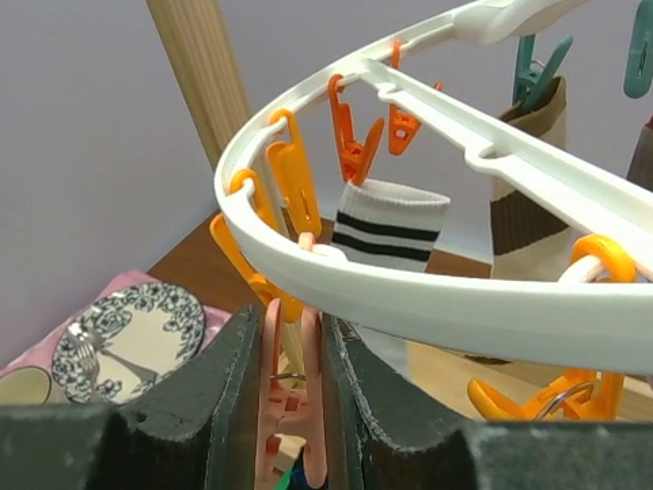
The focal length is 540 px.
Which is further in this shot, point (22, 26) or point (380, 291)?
point (22, 26)

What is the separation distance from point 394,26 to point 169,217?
48.8 cm

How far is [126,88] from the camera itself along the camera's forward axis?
77.5cm

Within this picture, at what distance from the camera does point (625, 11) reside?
53.5cm

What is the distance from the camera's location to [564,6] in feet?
0.730

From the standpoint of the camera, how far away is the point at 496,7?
257 mm

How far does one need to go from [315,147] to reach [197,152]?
21.8 cm

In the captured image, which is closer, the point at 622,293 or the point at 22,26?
the point at 622,293

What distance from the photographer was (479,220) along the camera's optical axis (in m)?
0.771

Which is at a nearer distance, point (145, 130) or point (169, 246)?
point (145, 130)

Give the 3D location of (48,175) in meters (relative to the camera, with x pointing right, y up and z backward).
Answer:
(-0.381, 0.095, -0.707)

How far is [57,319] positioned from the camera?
777 millimetres

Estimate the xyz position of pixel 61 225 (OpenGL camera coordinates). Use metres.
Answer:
(-0.380, 0.027, -0.743)

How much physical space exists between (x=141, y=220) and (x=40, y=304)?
206mm

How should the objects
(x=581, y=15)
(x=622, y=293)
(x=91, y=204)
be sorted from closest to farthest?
(x=622, y=293) < (x=581, y=15) < (x=91, y=204)

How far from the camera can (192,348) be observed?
0.108m

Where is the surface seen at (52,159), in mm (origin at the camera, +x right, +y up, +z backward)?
(-373, 117, -705)

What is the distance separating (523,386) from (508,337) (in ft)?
1.819

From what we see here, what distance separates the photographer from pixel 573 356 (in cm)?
9.9

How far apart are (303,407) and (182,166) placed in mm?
820

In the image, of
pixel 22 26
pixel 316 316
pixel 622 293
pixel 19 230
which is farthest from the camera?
pixel 19 230

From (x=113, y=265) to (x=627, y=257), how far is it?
32.88 inches

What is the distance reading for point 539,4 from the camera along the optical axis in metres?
0.228
